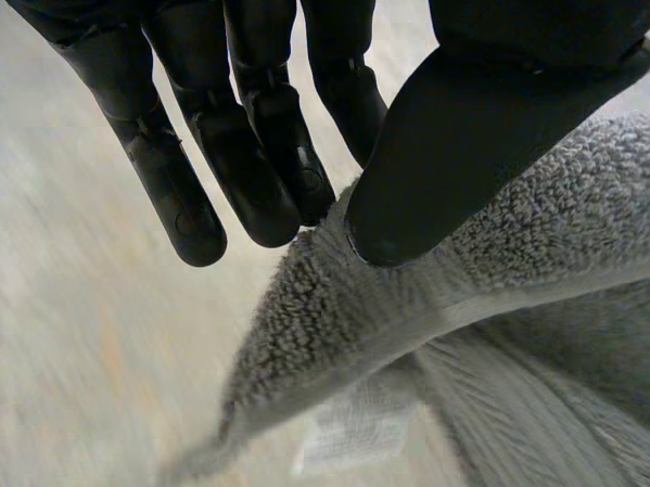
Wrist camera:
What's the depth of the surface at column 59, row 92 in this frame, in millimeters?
678 mm

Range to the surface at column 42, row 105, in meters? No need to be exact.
0.67 m

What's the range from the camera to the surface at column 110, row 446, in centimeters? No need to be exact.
48 cm

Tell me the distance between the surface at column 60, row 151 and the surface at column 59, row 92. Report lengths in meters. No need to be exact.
0.12 m

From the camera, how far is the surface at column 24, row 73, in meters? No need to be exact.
0.69 m

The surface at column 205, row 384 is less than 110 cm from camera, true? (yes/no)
yes

